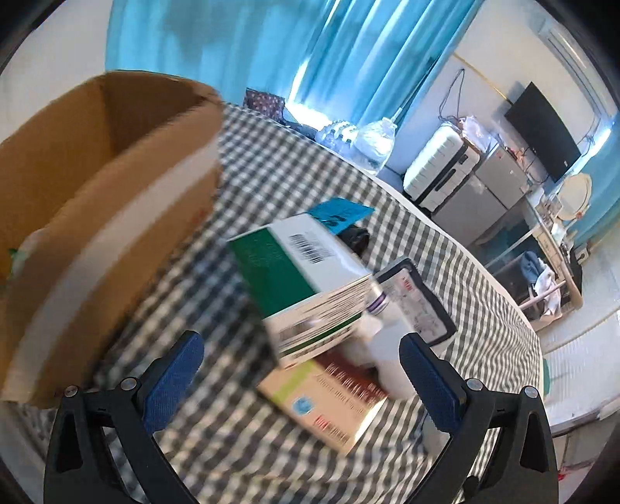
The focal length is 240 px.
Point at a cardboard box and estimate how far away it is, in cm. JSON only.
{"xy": [306, 282], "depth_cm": 15.1}
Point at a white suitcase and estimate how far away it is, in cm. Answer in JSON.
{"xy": [446, 160], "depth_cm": 117.3}
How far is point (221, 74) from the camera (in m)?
0.821
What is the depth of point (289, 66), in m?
1.300
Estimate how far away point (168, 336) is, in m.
0.186
